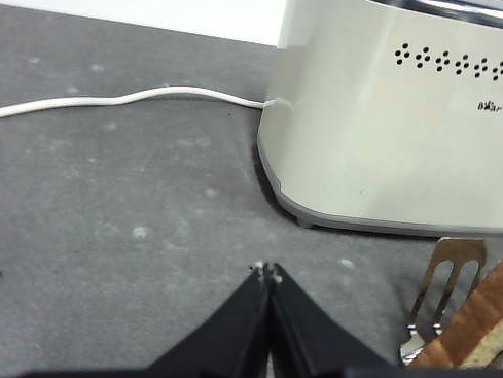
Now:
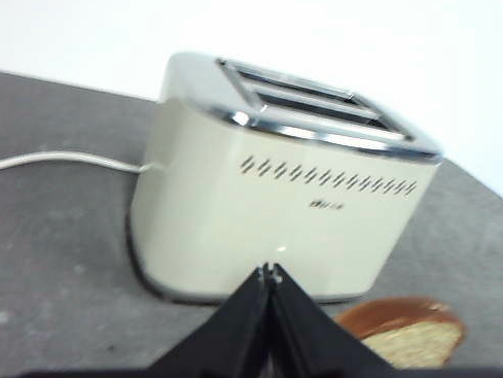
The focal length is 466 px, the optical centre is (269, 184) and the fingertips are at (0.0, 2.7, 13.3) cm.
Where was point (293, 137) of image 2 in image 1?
[457, 17]
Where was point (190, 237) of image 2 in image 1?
[331, 150]
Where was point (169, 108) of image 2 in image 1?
[302, 3]
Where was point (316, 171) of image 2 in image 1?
[486, 62]
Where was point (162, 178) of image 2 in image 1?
[296, 86]
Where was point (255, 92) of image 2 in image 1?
out of view
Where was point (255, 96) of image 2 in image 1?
out of view
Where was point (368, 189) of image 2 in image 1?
out of view
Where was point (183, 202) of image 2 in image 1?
[323, 108]
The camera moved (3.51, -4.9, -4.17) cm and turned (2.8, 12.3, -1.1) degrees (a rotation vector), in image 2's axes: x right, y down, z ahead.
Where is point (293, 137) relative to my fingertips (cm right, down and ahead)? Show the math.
In image 1: (457, 17)
Lens distortion: small
Corrected for the turn = (457, 17) rotated by (-2.8, -12.3, 1.1) degrees = (349, 54)
Parallax in y = 54 - 137 = -83 px
Pixels from centre = 54 - 184 = -130 px
Depth = (focal length * move down - pixels from centre * move ahead) / parallax = (466 * (-4.9) - (-130) * (-4.17)) / (-83) = (-2283.4 - 542.1) / (-83) = -2825.5 / (-83) = 34.0 cm
Right of the camera = (x - centre x) * depth / focal length = (293 - 269) * 34.0 / 466 = 1.8 cm
Down from the camera = (y - centre y) * depth / focal length = (137 - 184) * 34.0 / 466 = -3.4 cm
Offset = (right, down, depth) - fingertips = (1.8, -3.4, 34.0) - (0.0, 2.7, 13.3) = (1.8, -6.1, 20.7) cm
Is that point where the fingertips would close? no
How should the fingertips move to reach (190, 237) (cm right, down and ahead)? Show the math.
In image 1: (331, 150)
Lens distortion: small
Corrected for the turn = (331, 150) rotated by (-2.8, -12.3, 1.1) degrees = (231, 173)
Parallax in y = 173 - 237 = -64 px
Pixels from centre = 173 - 184 = -11 px
Depth = (focal length * move down - pixels from centre * move ahead) / parallax = (466 * (-4.9) - (-11) * (-4.17)) / (-64) = (-2283.4 - 45.87) / (-64) = -2329.27 / (-64) = 36.4 cm
Right of the camera = (x - centre x) * depth / focal length = (190 - 269) * 36.4 / 466 = -6.2 cm
Down from the camera = (y - centre y) * depth / focal length = (237 - 184) * 36.4 / 466 = 4.1 cm
Offset = (right, down, depth) - fingertips = (-6.2, 4.1, 36.4) - (0.0, 2.7, 13.3) = (-6.2, 1.4, 23.1) cm
Is that point where the fingertips would close? no
